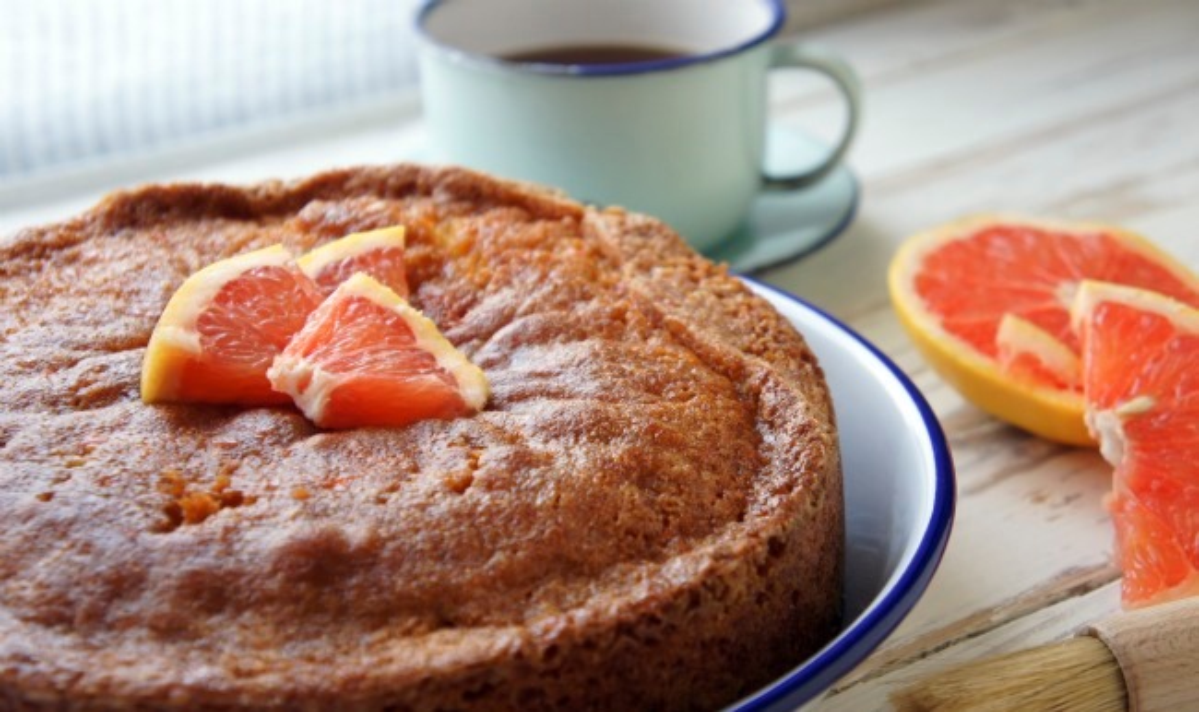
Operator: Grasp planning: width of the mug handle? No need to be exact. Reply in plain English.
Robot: Side to side, the width of the mug handle is about 3 centimeters.
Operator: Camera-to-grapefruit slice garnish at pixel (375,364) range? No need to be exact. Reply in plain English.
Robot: The picture puts the grapefruit slice garnish at pixel (375,364) at a depth of 49 centimeters.
